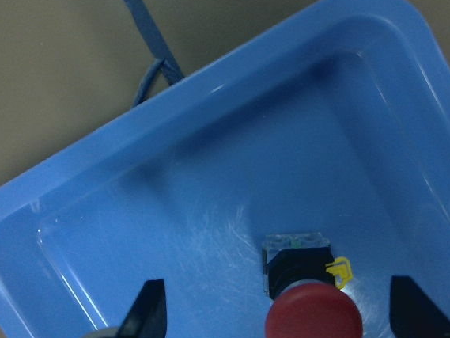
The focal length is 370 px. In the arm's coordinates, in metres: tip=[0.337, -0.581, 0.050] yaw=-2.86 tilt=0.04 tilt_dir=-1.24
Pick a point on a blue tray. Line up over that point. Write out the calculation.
Blue tray: pixel (333, 127)
Going straight down, the gripper lands at: (275, 285)
Offset right in the image: about 0.035 m
Offset up in the image: about 0.068 m
Image right, in the arm's axes = (cos(yaw), sin(yaw)) = (cos(-2.86), sin(-2.86)) = (-0.961, -0.278)
Image up, in the arm's axes = (-sin(yaw), cos(yaw)) = (0.278, -0.961)
Move = offset right * image right + offset up * image up = 0.035 * (-0.961, -0.278) + 0.068 * (0.278, -0.961) = (-0.015, -0.075) m
New position = tip + move = (0.337, -0.581) + (-0.015, -0.075) = (0.322, -0.656) m
Length of the move = sqrt((-0.015)^2 + (-0.075)^2) = 0.076 m
Lined up already (within 0.02 m)? 0.076 >= 0.02, so no
